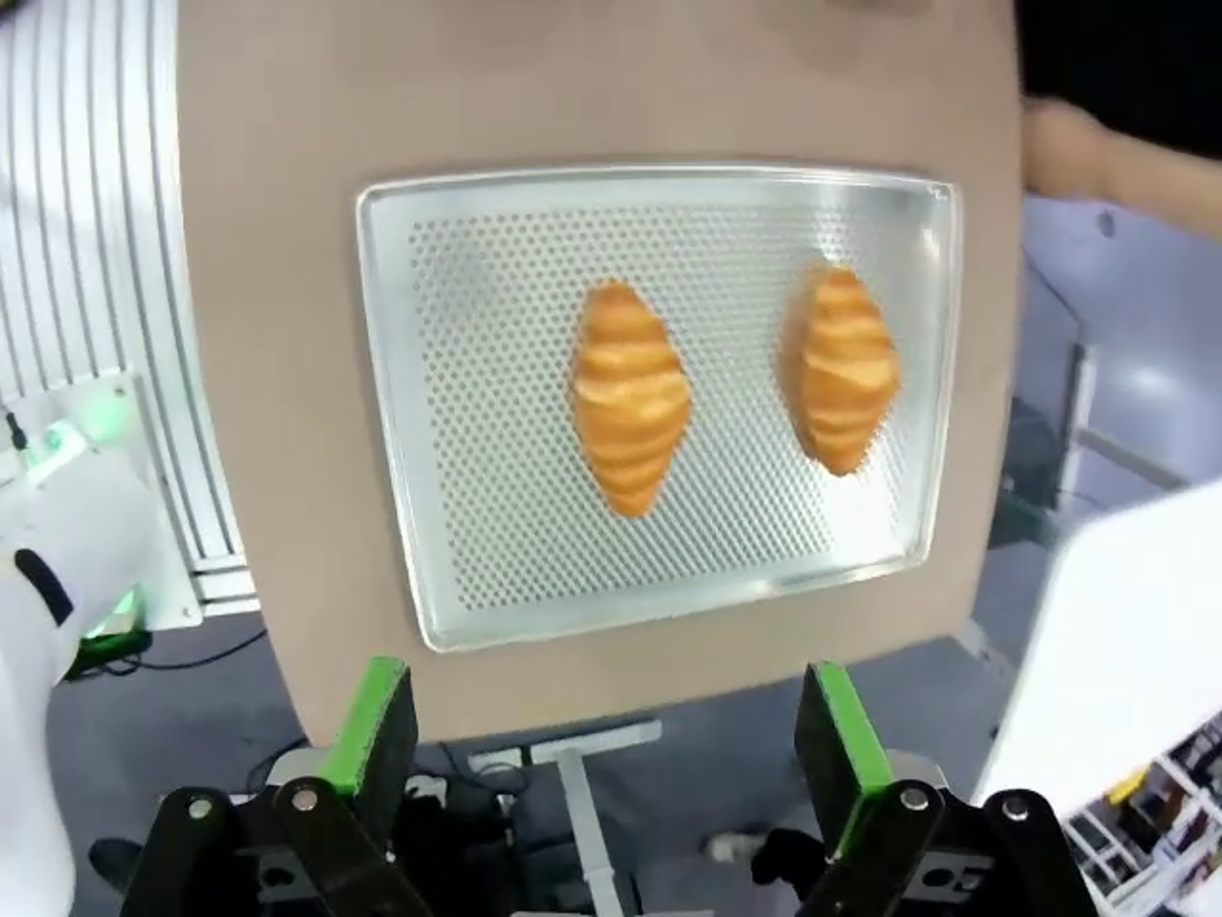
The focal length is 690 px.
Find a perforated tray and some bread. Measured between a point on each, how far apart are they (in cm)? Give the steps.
Perforated tray: at (482, 266), depth ≈ 39.2 cm
Bread: at (631, 386), depth ≈ 39.5 cm
Difference in the image plane ≈ 11.3 cm
Depth difference = 39.5 - 39.2 = 0.3 cm
Total distance = √(difference in the image plane² + depth difference²) = √(11.3² + 0.3²) = 11.3 cm
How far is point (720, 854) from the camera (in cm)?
190.1
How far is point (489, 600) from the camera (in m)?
0.472
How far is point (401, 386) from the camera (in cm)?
40.7
